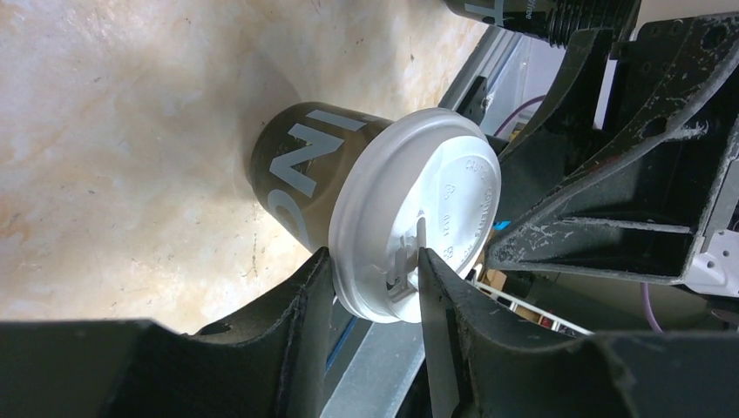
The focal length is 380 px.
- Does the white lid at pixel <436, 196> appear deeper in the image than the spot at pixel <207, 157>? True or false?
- False.
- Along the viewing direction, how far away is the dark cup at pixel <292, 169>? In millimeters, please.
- Approx. 162 mm.
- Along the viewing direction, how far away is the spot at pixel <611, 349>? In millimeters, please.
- Approx. 32 mm.
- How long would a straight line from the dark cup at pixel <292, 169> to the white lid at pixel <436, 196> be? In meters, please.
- Approx. 0.065 m.
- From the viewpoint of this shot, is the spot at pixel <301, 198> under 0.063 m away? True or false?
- False.
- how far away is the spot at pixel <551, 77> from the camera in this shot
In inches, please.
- Approx. 26.5 in.
